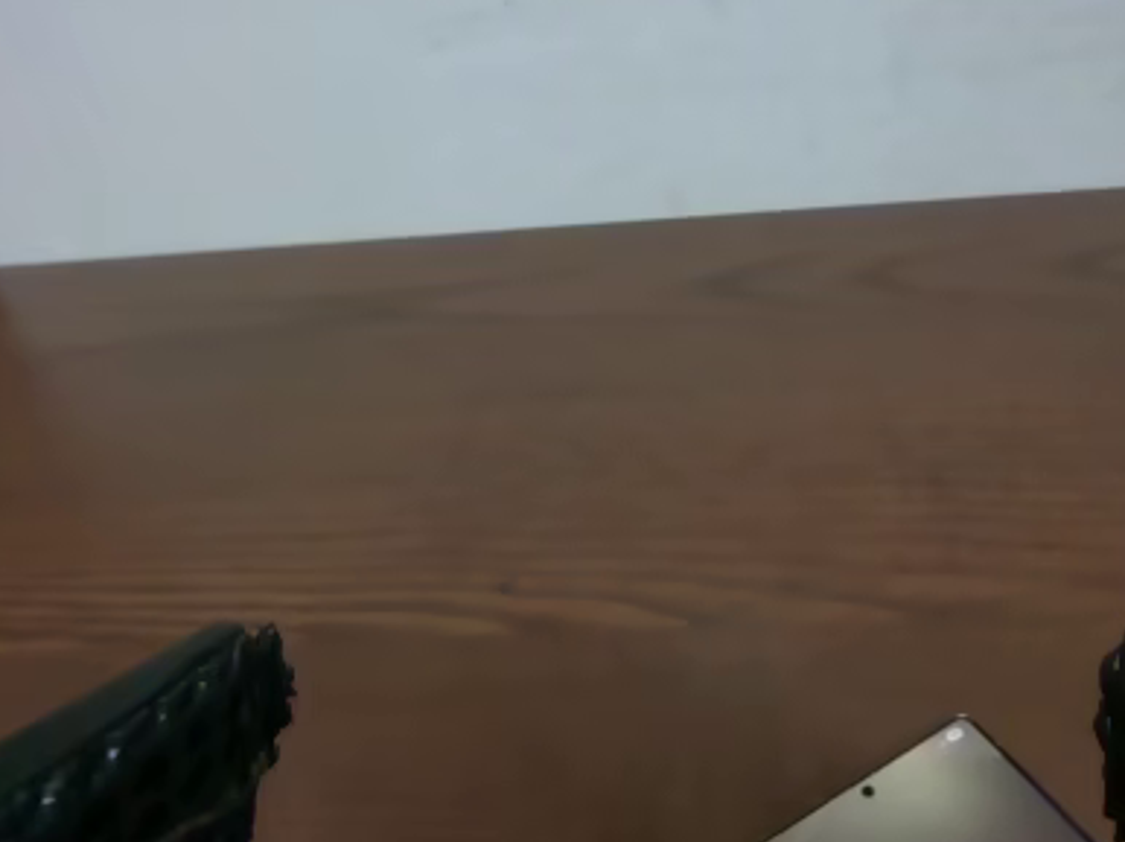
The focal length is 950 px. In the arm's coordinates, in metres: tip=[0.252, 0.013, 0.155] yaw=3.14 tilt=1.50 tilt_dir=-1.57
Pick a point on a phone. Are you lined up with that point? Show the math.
Phone: pixel (951, 811)
Where the gripper would land if it went straight down: below the picture
Gap right in the picture ~ 0.054 m
Gap up in the picture ~ 0.084 m
Picture right, in the arm's axes = (cos(yaw), sin(yaw)) = (cos(3.14), sin(3.14)) = (-1.000, 0.002)
Picture up, in the arm's axes = (-sin(yaw), cos(yaw)) = (-0.002, -1.000)
Move = gap right * picture right + gap up * picture up = 0.054 * (-1.000, 0.002) + 0.084 * (-0.002, -1.000) = (-0.054, -0.084) m
Target = tip + move = (0.252, 0.013) + (-0.054, -0.084) = (0.198, -0.071) m
Distance to move = sqrt((-0.054)**2 + (-0.084)**2) = 0.100 m
Lined up (within 0.02 m)? 0.100 >= 0.02, so no
